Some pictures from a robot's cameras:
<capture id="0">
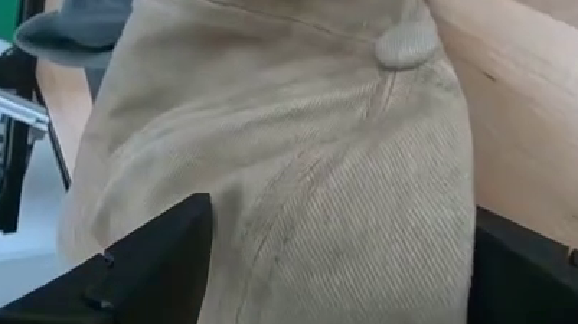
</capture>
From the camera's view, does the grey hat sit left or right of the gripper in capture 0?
left
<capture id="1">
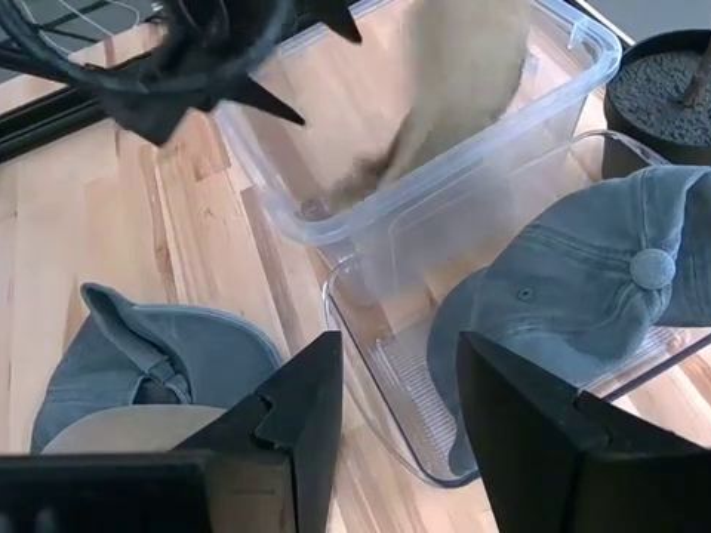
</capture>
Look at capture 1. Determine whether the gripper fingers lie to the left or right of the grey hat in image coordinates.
left
